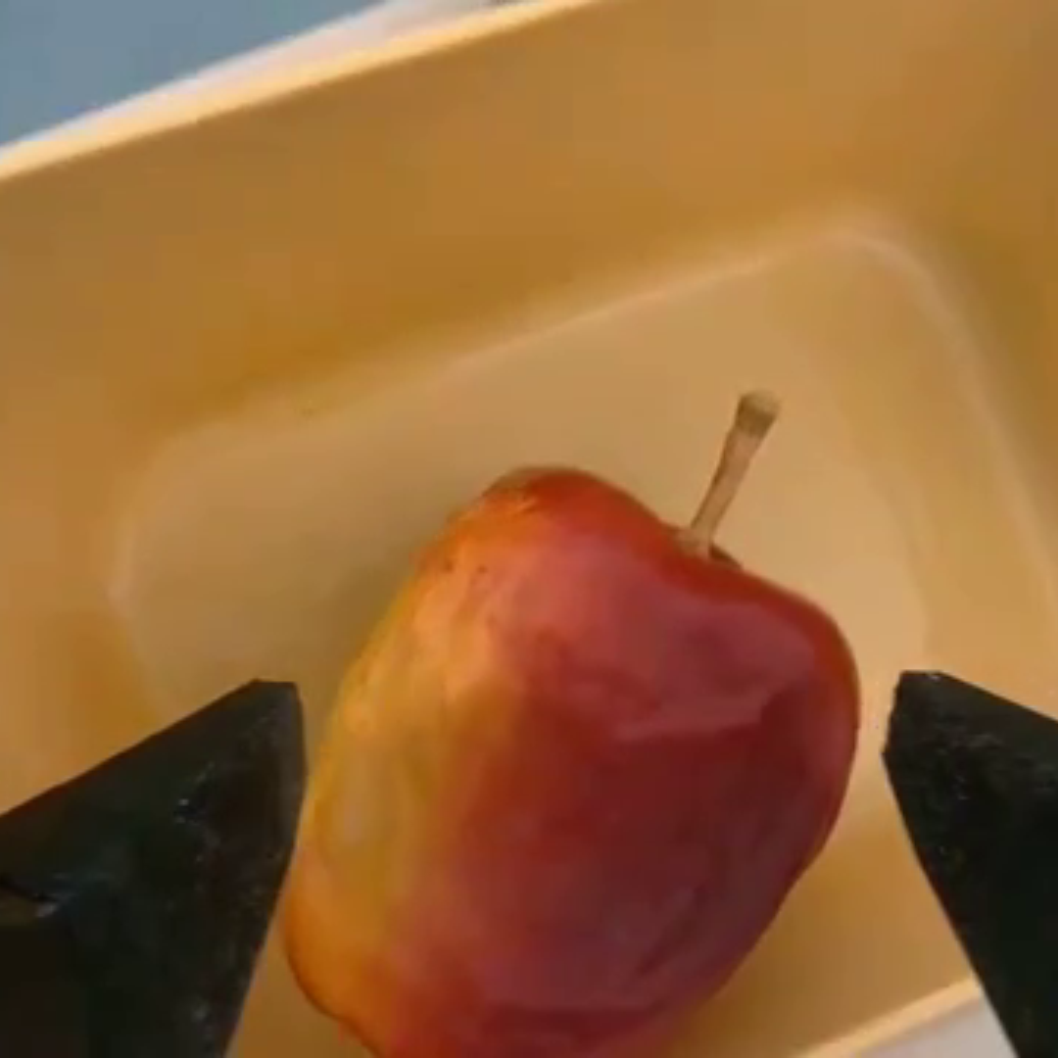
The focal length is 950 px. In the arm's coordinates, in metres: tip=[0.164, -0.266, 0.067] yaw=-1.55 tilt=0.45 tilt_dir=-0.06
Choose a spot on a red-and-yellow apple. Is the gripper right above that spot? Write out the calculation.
Red-and-yellow apple: at (571, 771)
Where the gripper would land: (603, 693)
Error right in the image: about -0.004 m
Error up in the image: about -0.009 m
Image right, in the arm's axes = (cos(yaw), sin(yaw)) = (cos(-1.55), sin(-1.55)) = (0.021, -1.000)
Image up, in the arm's axes = (-sin(yaw), cos(yaw)) = (1.000, 0.021)
Move = error right * image right + error up * image up = -0.004 * (0.021, -1.000) + (-0.009) * (1.000, 0.021) = (-0.009, 0.004) m
Goal = tip + move = (0.164, -0.266) + (-0.009, 0.004) = (0.155, -0.262) m
Length of the move = sqrt((-0.009)^2 + 0.004^2) = 0.010 m
Lined up (within 0.02 m)? 0.010 < 0.02, so yes
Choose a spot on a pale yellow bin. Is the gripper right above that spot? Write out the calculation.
Pale yellow bin: at (321, 327)
Where the gripper would land: (603, 693)
Error right in the image: about -0.043 m
Error up in the image: about 0.059 m
Image right, in the arm's axes = (cos(yaw), sin(yaw)) = (cos(-1.55), sin(-1.55)) = (0.021, -1.000)
Image up, in the arm's axes = (-sin(yaw), cos(yaw)) = (1.000, 0.021)
Move = error right * image right + error up * image up = -0.043 * (0.021, -1.000) + 0.059 * (1.000, 0.021) = (0.058, 0.044) m
Goal = tip + move = (0.164, -0.266) + (0.058, 0.044) = (0.222, -0.222) m
Length of the move = sqrt(0.058^2 + 0.044^2) = 0.073 m
Lined up (within 0.02 m)? 0.073 >= 0.02, so no
